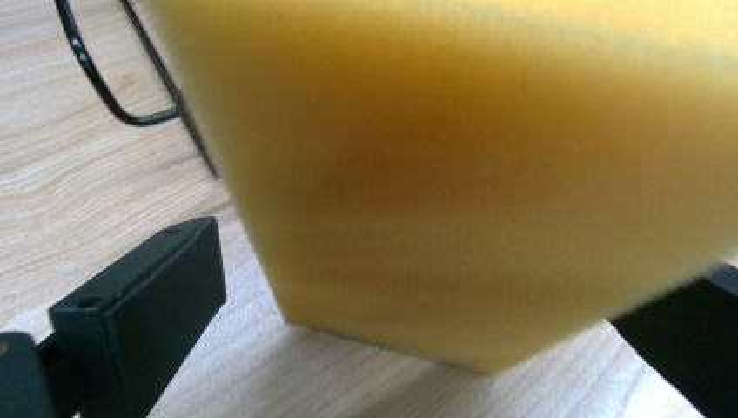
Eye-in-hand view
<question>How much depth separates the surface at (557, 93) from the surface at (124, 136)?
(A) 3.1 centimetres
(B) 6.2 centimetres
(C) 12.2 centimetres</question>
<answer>(C)</answer>
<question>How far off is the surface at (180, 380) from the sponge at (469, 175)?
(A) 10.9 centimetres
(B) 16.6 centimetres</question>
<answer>(A)</answer>
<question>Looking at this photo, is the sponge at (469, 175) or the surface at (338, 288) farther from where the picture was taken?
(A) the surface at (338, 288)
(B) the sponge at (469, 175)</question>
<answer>(A)</answer>
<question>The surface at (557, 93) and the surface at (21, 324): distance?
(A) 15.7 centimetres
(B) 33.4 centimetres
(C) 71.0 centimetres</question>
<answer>(A)</answer>
